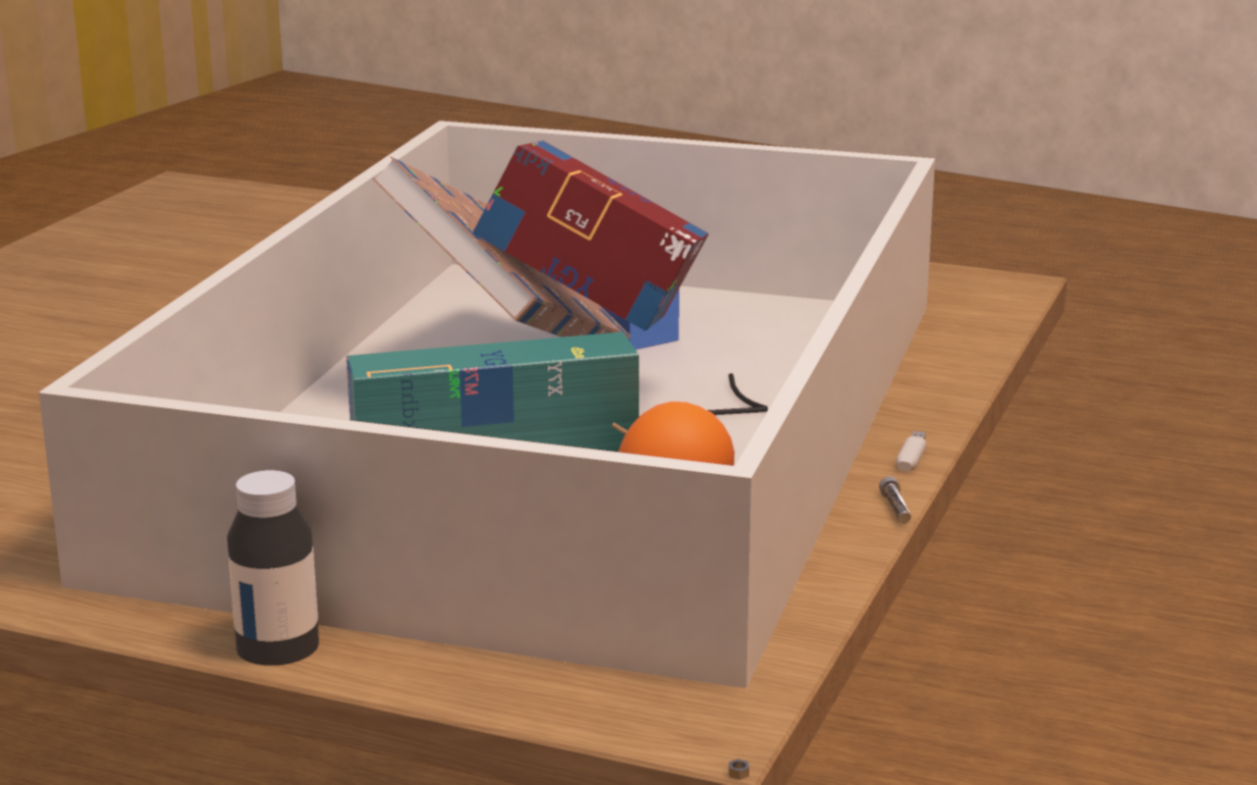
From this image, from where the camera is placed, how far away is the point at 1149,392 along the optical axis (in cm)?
321.0

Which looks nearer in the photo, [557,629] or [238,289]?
[557,629]

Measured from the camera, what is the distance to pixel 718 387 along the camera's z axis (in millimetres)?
1442

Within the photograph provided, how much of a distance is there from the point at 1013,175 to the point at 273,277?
310.2 cm

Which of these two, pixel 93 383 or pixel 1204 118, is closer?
pixel 93 383

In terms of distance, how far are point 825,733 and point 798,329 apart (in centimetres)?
85.9

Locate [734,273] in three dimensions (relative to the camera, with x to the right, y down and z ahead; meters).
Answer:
(0.083, -0.094, 1.622)

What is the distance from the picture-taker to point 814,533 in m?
1.217

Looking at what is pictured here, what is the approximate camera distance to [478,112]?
4.810 meters

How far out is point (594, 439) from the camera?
1.262m

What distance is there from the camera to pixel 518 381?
48.64 inches

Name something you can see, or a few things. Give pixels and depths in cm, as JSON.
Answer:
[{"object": "bolt", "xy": [895, 497], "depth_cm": 125.8}, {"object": "bottle", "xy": [272, 572], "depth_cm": 106.9}]

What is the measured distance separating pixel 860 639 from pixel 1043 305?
53.8cm

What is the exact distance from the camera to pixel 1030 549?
2.708 metres

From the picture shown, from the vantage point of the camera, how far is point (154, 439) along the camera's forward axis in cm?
111.6

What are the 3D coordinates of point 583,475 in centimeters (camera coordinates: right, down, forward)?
(-2.3, 4.2, 104.8)

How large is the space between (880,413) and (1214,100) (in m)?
2.830

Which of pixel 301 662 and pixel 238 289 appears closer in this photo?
pixel 301 662
